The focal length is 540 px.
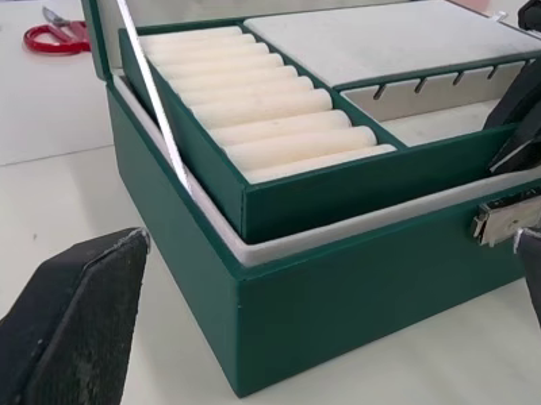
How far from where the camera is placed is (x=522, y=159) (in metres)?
0.20

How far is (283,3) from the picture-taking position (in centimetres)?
32.5

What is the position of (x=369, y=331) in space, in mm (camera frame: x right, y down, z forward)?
(38, 49, 202)

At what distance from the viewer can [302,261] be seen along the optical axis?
0.533ft

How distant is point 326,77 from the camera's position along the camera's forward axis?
23.2 cm

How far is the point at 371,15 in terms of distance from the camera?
306mm

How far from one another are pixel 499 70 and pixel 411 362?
146mm

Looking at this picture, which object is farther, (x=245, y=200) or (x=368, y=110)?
(x=368, y=110)

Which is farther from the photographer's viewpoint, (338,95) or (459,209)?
(338,95)

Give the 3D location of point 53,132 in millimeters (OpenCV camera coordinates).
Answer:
(-142, -45, 350)

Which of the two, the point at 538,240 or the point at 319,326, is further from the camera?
the point at 319,326

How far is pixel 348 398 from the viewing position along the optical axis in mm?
187

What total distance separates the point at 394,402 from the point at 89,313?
0.467 feet

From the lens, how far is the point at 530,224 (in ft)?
0.67

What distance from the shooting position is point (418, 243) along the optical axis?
18.6 centimetres

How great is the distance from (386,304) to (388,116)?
0.09 metres

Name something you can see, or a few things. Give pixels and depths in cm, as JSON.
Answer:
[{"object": "clasp", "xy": [513, 216], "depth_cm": 19.4}]

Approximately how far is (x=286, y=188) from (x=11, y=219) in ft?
0.59
